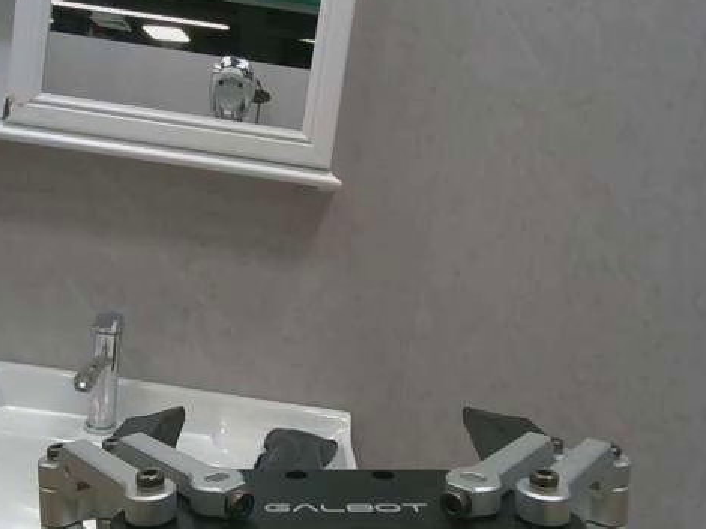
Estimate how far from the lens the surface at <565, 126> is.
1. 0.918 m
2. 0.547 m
1.
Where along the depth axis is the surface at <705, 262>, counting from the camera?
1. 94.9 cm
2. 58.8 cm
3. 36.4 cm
1.
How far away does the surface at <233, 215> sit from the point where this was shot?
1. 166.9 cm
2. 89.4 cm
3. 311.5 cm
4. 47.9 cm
2.
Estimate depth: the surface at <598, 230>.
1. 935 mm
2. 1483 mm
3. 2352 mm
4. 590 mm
1.
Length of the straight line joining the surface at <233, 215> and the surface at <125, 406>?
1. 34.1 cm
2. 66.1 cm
1.
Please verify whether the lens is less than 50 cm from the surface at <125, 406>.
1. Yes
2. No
2.
